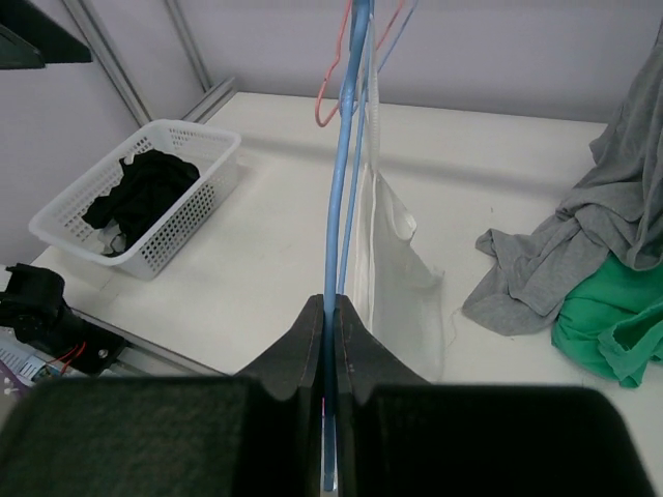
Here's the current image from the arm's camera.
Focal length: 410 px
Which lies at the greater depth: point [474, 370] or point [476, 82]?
point [476, 82]

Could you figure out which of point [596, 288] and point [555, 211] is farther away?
point [555, 211]

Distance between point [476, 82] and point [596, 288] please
53.9 centimetres

